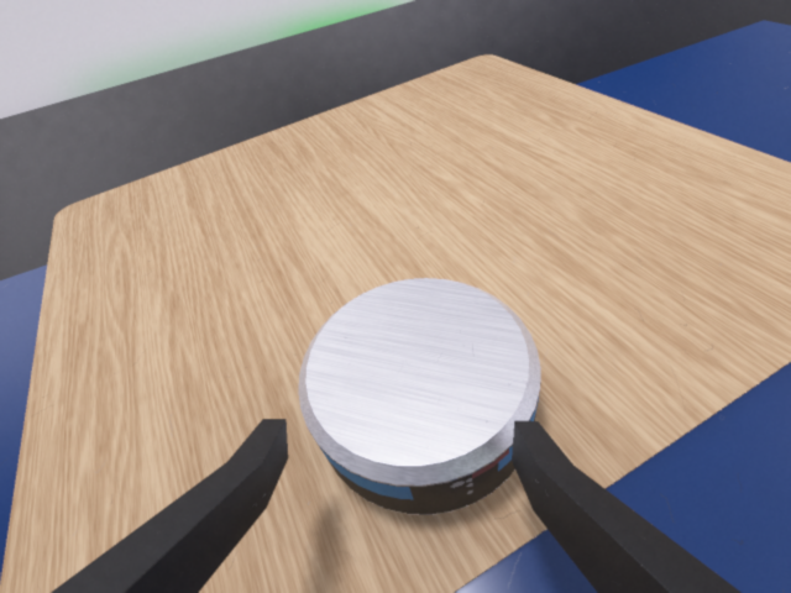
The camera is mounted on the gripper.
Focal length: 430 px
[request] right of the claw: pixel <164, 172>? (yes/no)
[reply] No.
[request] What vertical jog, in the gripper's own frame, puts the fingertips in line with the can at <420, 393> (centimetres)? Digits only. Use signs: + is up.
[reply] 0.5
[request] On which side, left or right, of the fingers is pixel <361, 331>?
[reply] left
[request] left/right distance from the fingertips to the can at <420, 393>
In centimetres, please. Digits only. Use signs: + is right.
[reply] 0.7
